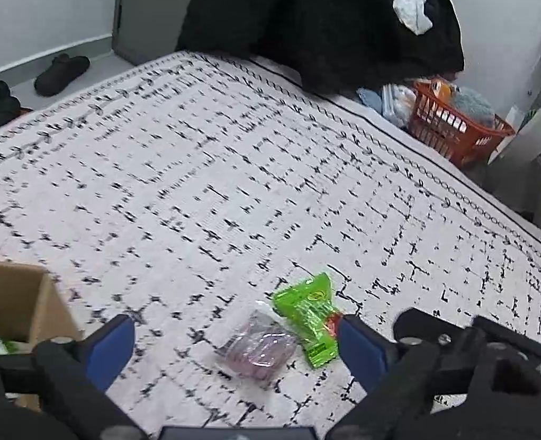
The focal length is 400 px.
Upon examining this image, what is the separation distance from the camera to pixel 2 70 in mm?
1055

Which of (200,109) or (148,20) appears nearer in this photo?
(200,109)

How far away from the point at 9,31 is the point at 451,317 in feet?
4.681

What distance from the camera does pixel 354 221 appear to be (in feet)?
1.226

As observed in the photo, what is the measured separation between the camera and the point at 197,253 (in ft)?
1.011

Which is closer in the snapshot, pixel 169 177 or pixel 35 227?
pixel 35 227

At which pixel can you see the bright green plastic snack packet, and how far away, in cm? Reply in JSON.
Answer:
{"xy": [307, 316], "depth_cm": 27.4}

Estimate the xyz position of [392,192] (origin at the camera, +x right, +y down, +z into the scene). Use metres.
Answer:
(0.135, -0.030, 0.420)

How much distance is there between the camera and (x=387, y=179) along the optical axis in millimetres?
434

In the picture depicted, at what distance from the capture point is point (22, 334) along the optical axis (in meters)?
0.194

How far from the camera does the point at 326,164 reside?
419 millimetres

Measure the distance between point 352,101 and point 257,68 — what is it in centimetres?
14.3

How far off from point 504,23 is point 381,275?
730 millimetres

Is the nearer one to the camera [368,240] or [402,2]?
[368,240]

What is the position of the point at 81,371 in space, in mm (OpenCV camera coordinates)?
(-42, 34, 77)

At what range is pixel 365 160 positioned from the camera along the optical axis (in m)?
0.449

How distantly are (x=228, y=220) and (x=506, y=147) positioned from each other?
19.76 inches

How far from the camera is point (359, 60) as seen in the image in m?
0.538
